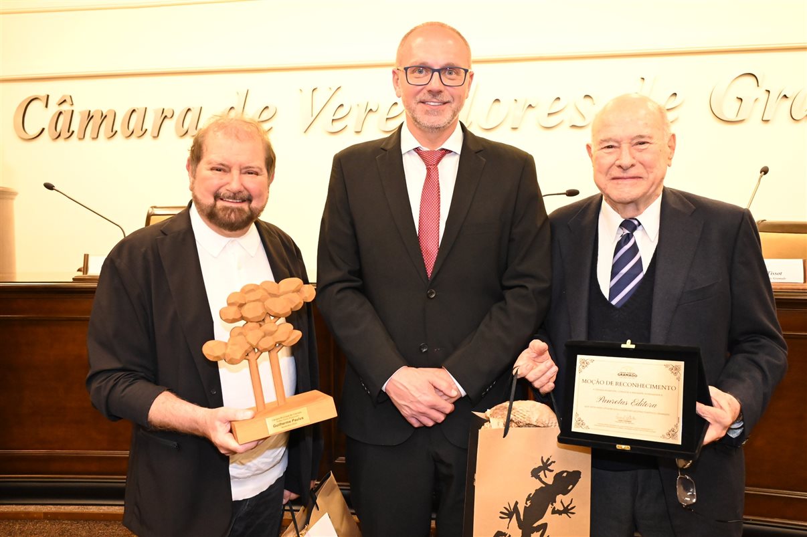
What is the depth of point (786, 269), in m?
3.072
